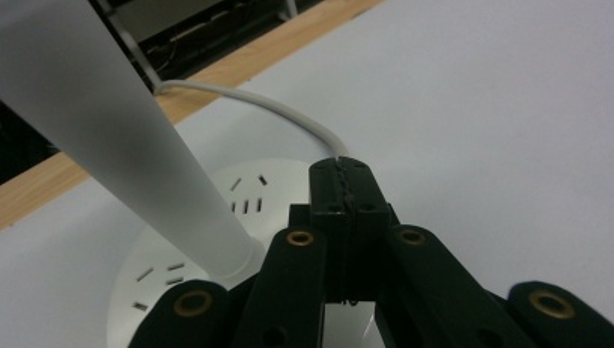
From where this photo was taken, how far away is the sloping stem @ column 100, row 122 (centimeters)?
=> The camera sees the sloping stem @ column 100, row 122 at a depth of 6.7 centimeters.
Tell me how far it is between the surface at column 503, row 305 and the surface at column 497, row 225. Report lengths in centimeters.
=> The real-world distance between the surface at column 503, row 305 and the surface at column 497, row 225 is approximately 10.4 centimeters.
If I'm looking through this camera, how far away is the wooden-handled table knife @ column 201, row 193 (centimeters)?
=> I can't see the wooden-handled table knife here.
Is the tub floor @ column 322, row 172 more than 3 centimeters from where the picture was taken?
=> I'd need a view that shows the tub floor, and this one doesn't.
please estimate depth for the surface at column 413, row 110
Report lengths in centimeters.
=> Seen from the camera, the surface at column 413, row 110 lies at a depth of 20.6 centimeters.
